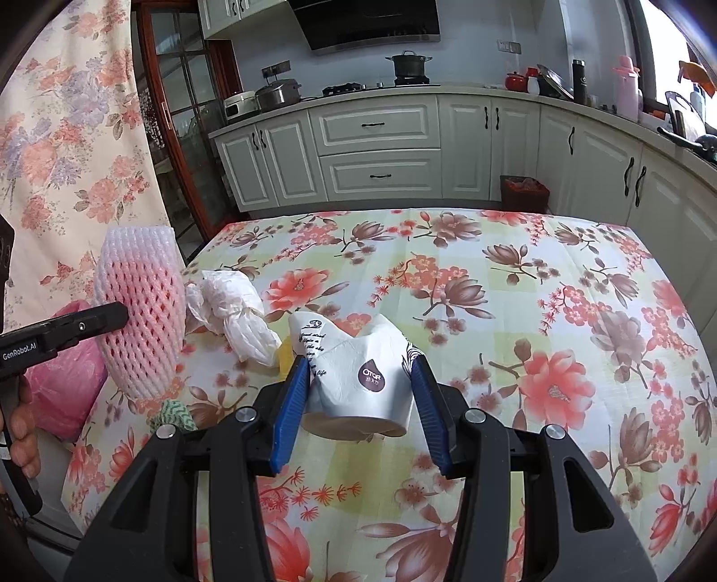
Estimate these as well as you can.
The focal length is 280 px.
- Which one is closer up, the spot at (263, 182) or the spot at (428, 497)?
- Should be the spot at (428, 497).
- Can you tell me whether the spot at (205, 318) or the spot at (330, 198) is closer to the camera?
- Going with the spot at (205, 318).
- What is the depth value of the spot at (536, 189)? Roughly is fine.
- Roughly 1.16 m from the viewpoint.
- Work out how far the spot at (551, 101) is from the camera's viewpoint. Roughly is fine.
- It's 0.83 m away.
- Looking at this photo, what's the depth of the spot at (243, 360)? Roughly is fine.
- Looks like 0.24 m.
